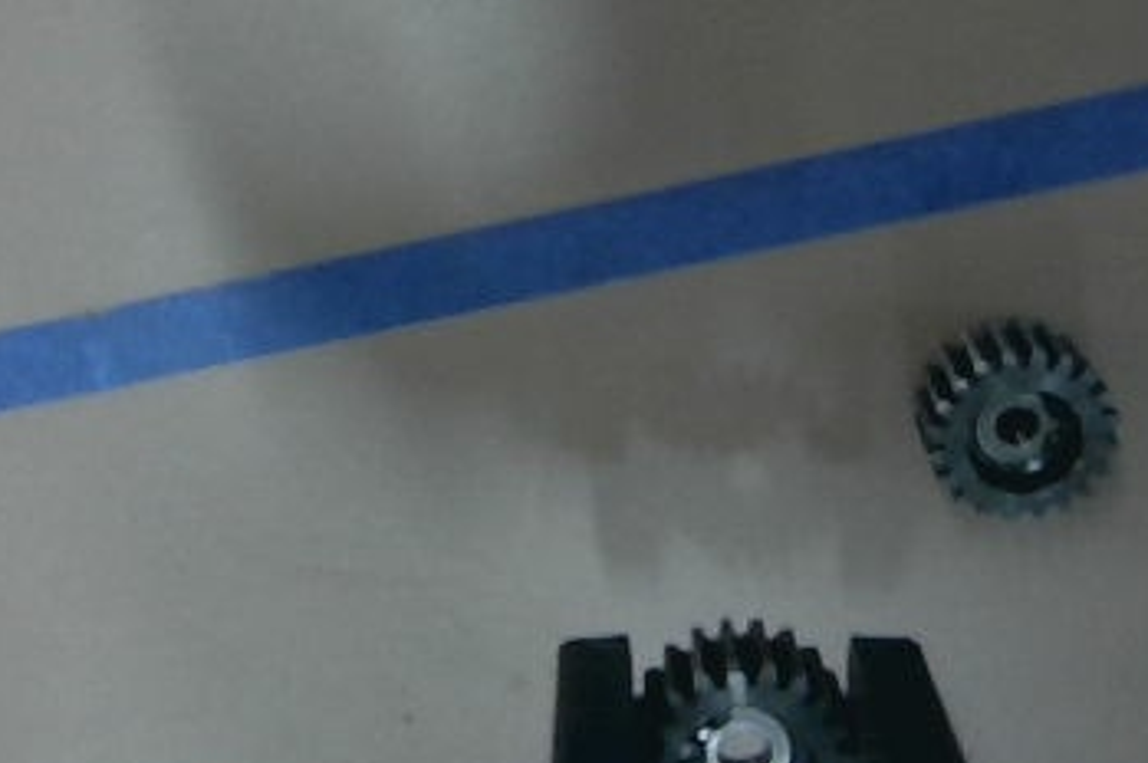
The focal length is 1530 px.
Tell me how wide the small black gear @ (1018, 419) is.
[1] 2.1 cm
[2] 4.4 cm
[1]
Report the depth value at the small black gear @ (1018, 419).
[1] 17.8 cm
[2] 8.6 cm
[1]
